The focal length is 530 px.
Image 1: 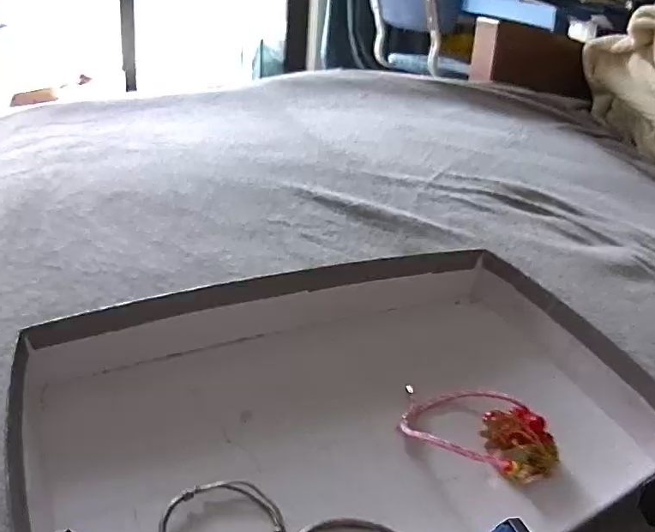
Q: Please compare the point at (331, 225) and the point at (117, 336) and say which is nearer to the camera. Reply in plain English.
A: The point at (117, 336) is nearer the lens.
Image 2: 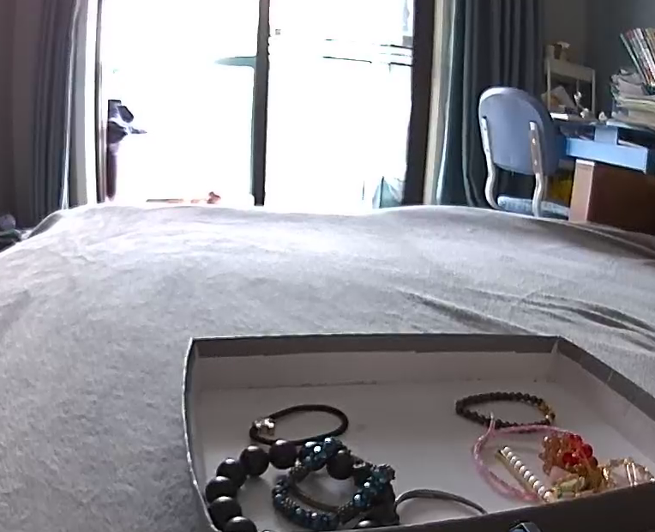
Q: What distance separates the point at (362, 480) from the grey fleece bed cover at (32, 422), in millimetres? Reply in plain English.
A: approx 196 mm
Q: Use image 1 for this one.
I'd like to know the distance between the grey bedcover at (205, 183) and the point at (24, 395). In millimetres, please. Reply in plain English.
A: approx 338 mm
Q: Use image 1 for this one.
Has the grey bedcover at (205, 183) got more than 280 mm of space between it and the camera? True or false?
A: true
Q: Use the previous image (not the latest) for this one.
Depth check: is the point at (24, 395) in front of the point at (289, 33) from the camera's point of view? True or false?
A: true
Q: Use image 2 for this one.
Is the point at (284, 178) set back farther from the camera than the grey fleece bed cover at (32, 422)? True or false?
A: true
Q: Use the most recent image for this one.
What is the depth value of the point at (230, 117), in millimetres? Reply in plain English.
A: Close to 2812 mm.
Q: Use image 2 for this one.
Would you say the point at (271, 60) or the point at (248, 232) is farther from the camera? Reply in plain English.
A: The point at (271, 60), I'd say.
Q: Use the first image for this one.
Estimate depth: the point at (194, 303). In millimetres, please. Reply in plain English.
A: The point at (194, 303) sits about 267 mm away.
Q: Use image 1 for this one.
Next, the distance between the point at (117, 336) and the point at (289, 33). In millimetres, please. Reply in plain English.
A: Around 2474 mm.
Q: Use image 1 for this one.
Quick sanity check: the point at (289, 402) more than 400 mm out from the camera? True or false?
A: false
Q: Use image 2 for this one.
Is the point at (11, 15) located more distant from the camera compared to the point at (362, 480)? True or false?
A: true
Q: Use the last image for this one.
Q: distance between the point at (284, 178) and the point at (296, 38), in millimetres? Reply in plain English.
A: It's about 784 mm.
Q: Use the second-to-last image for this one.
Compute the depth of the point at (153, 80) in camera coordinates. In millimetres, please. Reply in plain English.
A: The depth is 2478 mm.
